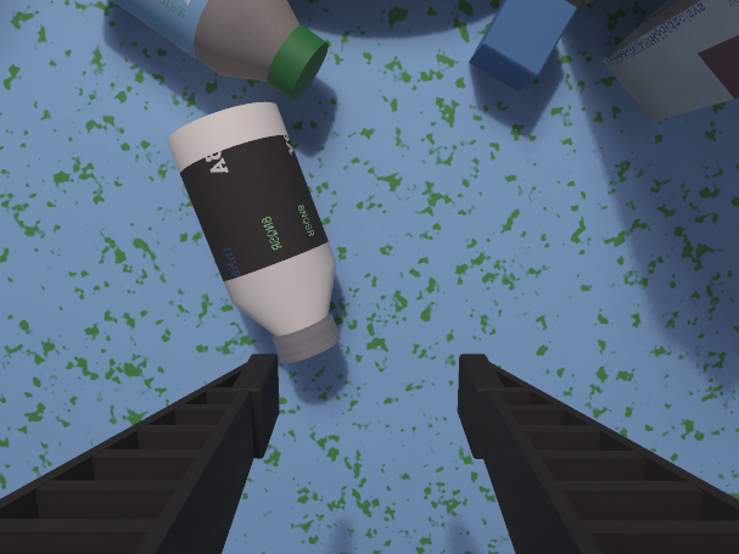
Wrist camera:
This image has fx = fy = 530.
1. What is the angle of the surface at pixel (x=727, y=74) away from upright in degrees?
0
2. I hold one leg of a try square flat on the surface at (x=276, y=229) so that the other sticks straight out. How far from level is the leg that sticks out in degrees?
69
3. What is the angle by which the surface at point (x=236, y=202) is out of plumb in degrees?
86
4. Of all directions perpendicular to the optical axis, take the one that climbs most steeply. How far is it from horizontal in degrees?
8
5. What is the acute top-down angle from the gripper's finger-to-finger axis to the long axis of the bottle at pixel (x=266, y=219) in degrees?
70
